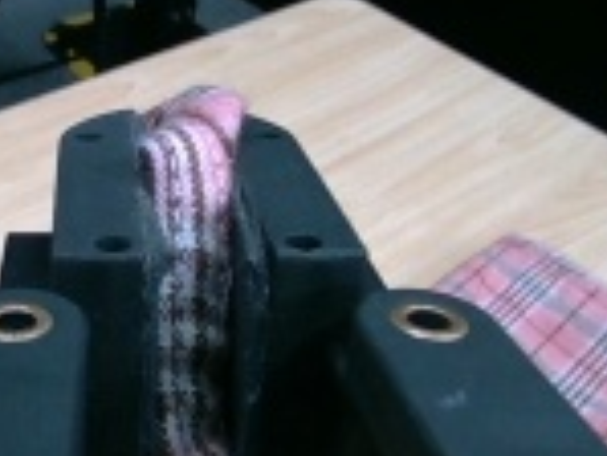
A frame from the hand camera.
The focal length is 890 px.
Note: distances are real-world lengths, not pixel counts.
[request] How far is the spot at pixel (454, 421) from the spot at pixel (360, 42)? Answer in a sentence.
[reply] My estimate is 63.6 centimetres.
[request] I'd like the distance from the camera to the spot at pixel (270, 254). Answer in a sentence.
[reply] It's roughly 8.4 centimetres from the lens.
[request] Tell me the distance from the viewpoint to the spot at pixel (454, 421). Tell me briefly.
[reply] About 6.8 centimetres.
